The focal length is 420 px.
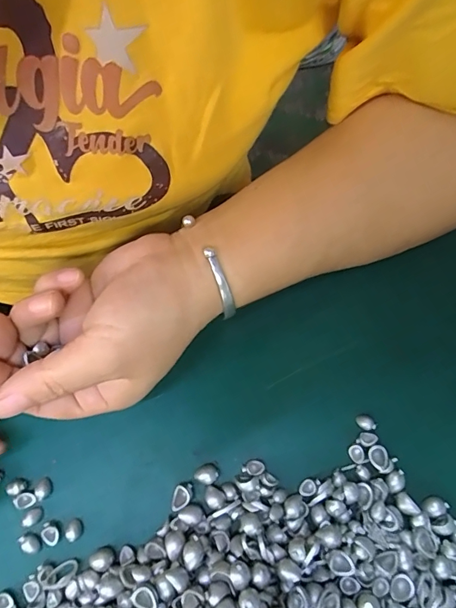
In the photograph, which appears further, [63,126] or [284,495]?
[284,495]

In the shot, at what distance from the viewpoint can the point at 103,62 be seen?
0.16 meters

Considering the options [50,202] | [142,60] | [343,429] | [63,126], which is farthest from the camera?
[343,429]

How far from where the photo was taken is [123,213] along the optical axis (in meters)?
0.22

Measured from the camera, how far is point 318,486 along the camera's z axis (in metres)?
0.22

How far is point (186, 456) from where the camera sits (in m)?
0.23

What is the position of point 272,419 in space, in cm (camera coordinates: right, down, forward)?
(2.5, 6.4, 23.1)

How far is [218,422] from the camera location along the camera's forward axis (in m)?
0.23

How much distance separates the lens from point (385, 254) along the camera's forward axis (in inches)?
8.93

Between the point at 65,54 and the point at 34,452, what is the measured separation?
0.19m

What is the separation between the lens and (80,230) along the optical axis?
23.9cm

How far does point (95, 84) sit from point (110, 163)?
0.117ft

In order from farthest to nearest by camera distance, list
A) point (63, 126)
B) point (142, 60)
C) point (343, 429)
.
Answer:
point (343, 429), point (63, 126), point (142, 60)

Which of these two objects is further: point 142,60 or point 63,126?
point 63,126

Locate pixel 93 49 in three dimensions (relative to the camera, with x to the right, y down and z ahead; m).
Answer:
(-0.051, -0.096, 0.157)

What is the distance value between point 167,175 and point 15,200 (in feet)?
0.25

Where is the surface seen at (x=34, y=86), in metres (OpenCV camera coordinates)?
(-0.080, -0.090, 0.172)

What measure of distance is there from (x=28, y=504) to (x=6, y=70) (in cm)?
20.3

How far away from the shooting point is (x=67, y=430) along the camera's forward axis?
23.4 cm

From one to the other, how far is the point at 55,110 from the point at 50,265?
120 mm

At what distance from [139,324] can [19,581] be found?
0.478 ft

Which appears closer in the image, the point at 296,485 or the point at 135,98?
the point at 135,98

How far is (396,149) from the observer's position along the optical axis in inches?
7.77
